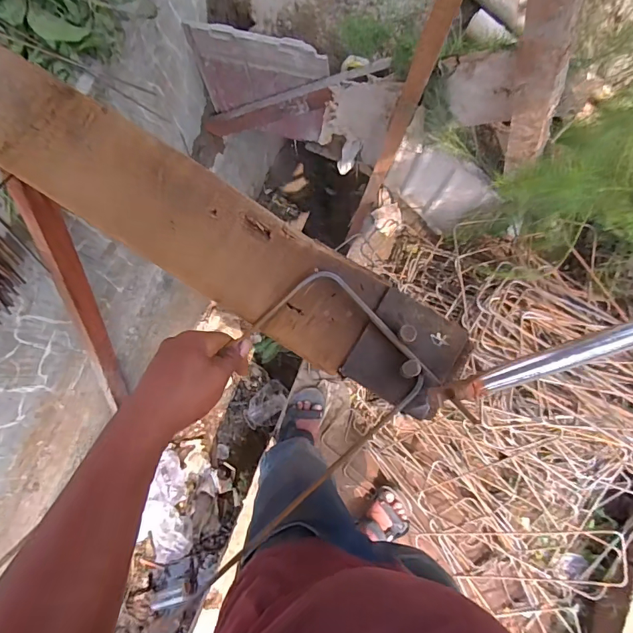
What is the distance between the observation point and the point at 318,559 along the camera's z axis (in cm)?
48.7

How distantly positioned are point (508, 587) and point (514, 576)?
38 mm

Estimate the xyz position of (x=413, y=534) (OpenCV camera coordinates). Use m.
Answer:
(0.273, 0.617, 1.180)

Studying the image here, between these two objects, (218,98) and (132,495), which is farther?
(218,98)

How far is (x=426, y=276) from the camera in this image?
119.1 cm

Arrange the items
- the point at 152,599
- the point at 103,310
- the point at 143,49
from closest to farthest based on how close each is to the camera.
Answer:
the point at 143,49 → the point at 103,310 → the point at 152,599

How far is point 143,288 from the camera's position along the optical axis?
138.5cm

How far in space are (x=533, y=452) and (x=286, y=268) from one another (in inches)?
38.94

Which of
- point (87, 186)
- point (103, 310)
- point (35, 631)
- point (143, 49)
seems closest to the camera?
point (35, 631)

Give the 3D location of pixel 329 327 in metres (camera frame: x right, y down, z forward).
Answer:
(0.013, 0.011, 0.416)

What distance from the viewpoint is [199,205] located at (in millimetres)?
442

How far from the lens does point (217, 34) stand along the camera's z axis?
3.594 feet

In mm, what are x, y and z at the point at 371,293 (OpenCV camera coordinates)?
(54, -23, 418)

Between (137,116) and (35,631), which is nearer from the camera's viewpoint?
(35,631)

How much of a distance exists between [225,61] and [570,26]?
3.113 feet

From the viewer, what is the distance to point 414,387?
0.39 metres

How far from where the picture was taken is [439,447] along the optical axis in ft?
3.79

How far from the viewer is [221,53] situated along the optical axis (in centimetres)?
116.3

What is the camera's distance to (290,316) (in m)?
0.42

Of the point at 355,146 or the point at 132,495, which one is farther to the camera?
the point at 355,146

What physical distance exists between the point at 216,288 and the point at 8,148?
0.29 m

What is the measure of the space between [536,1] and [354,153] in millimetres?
799

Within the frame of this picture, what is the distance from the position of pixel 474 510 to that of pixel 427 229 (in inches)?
32.25
